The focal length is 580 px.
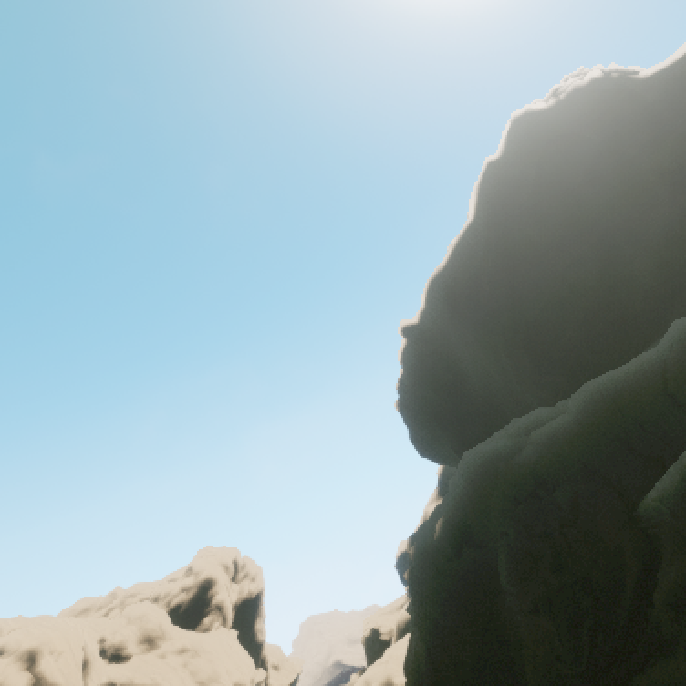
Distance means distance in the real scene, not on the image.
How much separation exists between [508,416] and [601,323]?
12641mm

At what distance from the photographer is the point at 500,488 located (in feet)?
86.9

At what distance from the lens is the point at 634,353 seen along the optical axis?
37027 millimetres

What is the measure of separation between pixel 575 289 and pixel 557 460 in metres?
19.1

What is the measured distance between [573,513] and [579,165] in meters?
26.5

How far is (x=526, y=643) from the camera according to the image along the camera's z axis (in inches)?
987

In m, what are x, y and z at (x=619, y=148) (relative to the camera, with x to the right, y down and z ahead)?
(18.99, -13.28, 40.01)

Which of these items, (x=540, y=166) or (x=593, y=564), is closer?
(x=593, y=564)

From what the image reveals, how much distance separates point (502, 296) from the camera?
1693 inches

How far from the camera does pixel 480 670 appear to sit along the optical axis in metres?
27.8

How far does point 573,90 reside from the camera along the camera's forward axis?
43.2 metres

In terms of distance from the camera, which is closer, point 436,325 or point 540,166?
point 540,166

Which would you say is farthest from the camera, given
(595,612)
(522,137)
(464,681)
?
(522,137)

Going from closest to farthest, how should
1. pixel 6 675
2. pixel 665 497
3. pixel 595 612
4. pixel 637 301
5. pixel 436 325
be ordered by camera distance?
pixel 665 497, pixel 595 612, pixel 637 301, pixel 436 325, pixel 6 675

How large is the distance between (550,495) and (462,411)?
88.2 feet

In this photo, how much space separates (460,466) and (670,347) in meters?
11.3

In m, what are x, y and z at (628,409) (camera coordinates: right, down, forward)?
(12.87, 3.02, 26.05)

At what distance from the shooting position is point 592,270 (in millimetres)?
40577

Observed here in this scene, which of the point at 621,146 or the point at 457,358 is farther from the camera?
the point at 457,358

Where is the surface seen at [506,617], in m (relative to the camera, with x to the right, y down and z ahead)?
(7.90, 13.28, 27.85)

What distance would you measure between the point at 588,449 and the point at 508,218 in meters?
22.8

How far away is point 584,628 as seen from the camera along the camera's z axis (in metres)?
22.9

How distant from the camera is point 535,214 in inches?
1627
